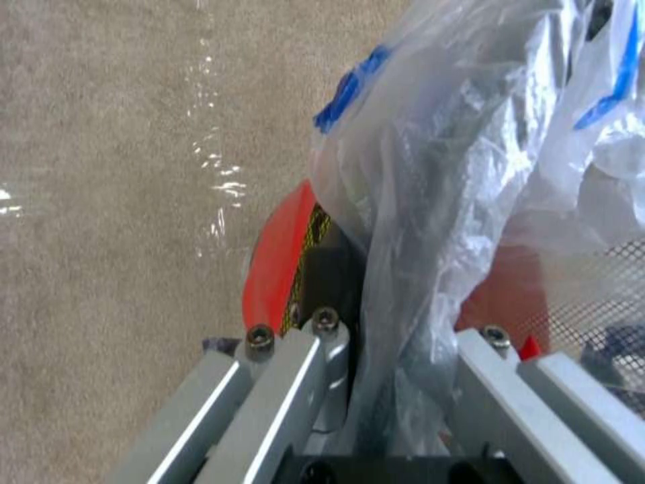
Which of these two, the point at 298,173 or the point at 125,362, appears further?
the point at 298,173

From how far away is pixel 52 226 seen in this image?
13.97 inches

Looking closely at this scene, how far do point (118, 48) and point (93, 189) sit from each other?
0.13 m

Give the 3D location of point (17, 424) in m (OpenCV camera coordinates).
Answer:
(-0.308, 0.139, 0.329)

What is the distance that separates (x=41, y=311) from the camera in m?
0.35

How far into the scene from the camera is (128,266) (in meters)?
0.38

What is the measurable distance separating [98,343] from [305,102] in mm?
352

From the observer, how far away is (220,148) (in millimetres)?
430

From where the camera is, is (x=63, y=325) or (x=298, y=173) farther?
(x=298, y=173)

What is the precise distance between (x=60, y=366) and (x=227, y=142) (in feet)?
0.87

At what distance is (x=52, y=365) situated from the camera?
13.60 inches

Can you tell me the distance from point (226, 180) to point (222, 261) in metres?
0.08

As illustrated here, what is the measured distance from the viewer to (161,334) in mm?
388

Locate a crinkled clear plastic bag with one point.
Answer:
(437, 202)

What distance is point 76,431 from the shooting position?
348 millimetres

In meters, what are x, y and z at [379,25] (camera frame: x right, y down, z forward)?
(0.101, -0.283, 0.571)

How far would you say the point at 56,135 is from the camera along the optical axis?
36.1cm

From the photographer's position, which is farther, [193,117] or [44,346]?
[193,117]
